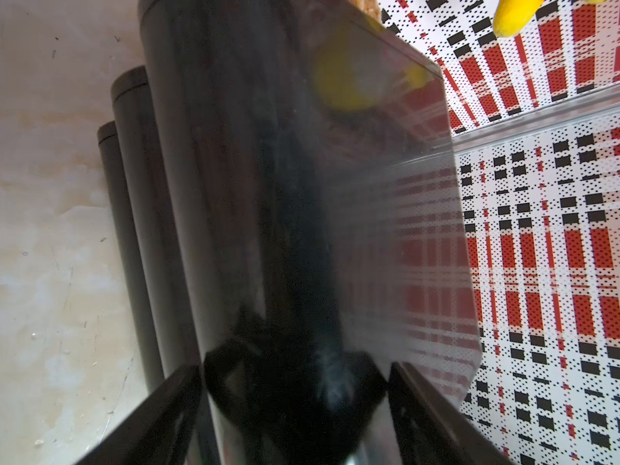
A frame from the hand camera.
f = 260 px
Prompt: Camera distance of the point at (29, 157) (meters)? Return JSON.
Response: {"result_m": 0.157}

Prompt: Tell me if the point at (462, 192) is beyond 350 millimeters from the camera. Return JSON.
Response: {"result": true}

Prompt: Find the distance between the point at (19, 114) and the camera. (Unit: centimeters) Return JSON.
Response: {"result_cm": 15.4}

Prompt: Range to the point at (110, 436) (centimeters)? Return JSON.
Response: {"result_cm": 6.0}

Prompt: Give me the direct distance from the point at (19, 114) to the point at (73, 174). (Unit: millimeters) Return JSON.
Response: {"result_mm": 43}

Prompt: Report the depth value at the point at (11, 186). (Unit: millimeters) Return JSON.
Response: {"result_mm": 150}

